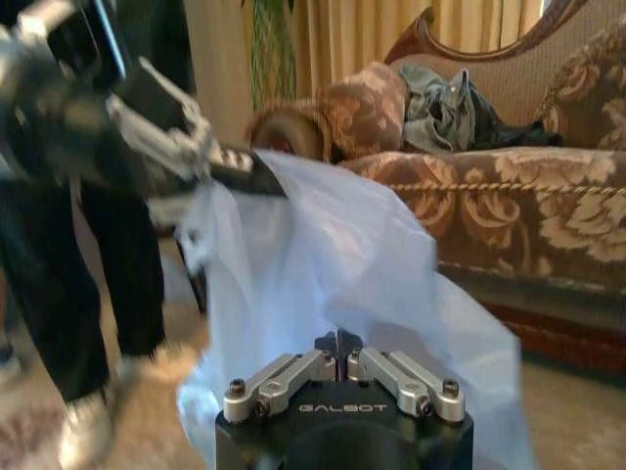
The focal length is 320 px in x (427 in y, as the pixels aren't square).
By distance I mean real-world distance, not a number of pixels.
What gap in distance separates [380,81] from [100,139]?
1.22m

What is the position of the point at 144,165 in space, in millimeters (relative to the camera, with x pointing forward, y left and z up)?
(223, 122, 40)

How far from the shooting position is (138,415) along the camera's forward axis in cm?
88.3

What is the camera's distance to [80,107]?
0.709 feet

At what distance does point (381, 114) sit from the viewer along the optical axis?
1.13 meters

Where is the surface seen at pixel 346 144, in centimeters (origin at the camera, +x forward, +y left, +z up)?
(108.2, -10.4, 25.1)

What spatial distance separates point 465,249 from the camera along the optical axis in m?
0.82

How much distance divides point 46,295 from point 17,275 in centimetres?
6.1

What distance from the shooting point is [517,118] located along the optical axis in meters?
1.44

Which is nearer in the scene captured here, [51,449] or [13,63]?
[13,63]

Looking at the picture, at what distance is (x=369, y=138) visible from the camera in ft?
3.58

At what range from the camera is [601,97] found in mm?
1078

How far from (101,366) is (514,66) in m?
1.82

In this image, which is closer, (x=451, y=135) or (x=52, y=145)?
(x=52, y=145)

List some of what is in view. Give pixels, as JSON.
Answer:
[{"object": "bag", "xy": [341, 273]}]

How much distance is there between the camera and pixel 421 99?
1.44 meters

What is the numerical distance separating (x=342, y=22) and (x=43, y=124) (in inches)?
102.79

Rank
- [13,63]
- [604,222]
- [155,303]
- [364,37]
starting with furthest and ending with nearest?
[364,37] > [155,303] > [604,222] > [13,63]
